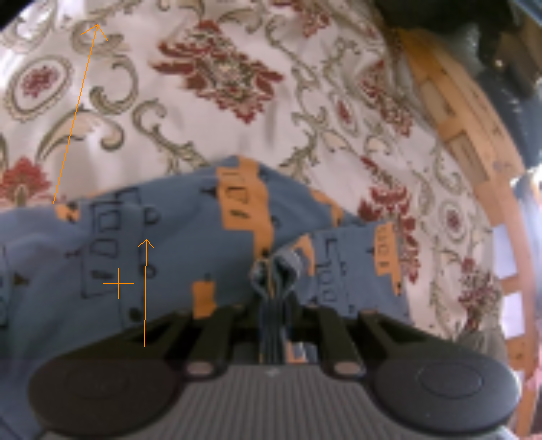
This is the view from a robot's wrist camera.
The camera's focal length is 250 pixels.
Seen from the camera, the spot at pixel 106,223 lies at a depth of 114 mm.
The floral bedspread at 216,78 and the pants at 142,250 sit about 204 mm from each other.
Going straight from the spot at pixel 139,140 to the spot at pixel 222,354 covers 162 mm.
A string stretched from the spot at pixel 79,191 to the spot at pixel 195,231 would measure 84 mm.
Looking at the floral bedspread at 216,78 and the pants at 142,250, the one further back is the floral bedspread.
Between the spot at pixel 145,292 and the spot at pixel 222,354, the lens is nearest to the spot at pixel 222,354.
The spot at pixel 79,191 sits 122 mm from the camera.
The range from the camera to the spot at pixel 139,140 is 158 mm.
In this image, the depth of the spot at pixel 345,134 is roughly 339 mm.
